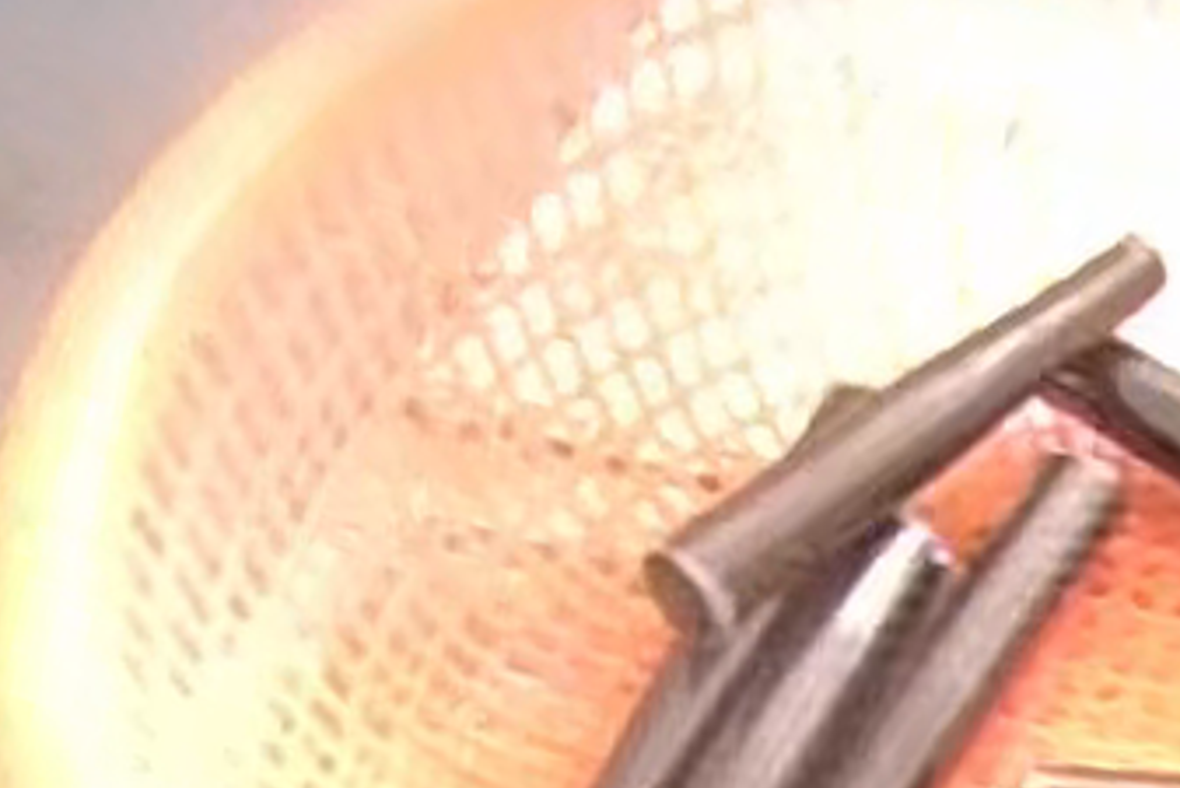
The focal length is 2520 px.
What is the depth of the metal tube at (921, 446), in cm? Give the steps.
Endpoints: (658, 608), (1160, 254)
True size ≈ 13.6 cm
Apparent size = √((1160 − 658)² + (608 − 254)²) = 614 px
Depth = focal length × true size / apparent size = 2520 × 13.6 / 614 = 55.8 cm
